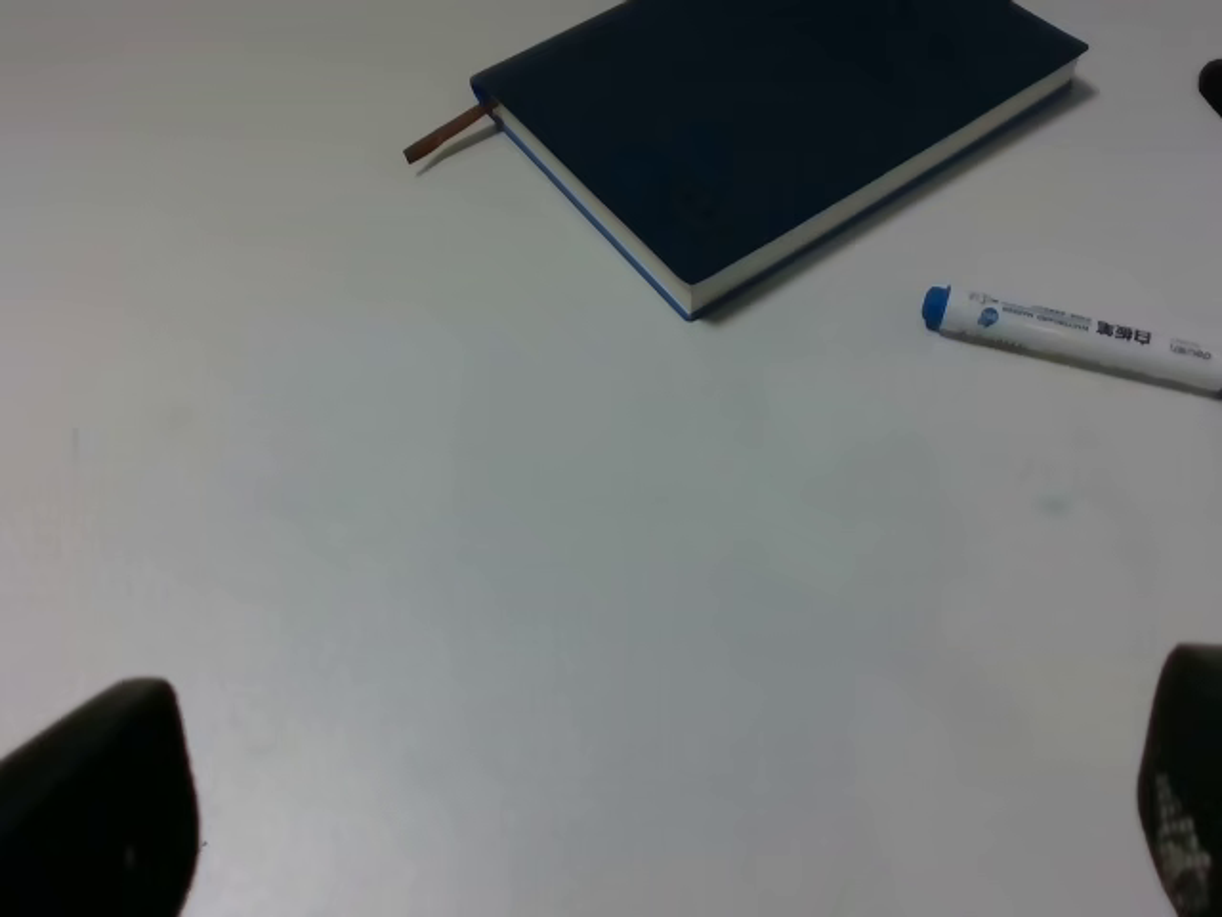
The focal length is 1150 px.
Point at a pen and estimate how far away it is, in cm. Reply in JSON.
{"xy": [1072, 335], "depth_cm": 42.1}
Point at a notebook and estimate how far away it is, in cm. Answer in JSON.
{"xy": [766, 125], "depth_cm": 47.6}
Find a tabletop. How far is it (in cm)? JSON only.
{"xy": [480, 574], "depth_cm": 39.0}
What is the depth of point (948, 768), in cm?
35.0
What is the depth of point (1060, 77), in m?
0.493
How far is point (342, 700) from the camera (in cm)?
36.7
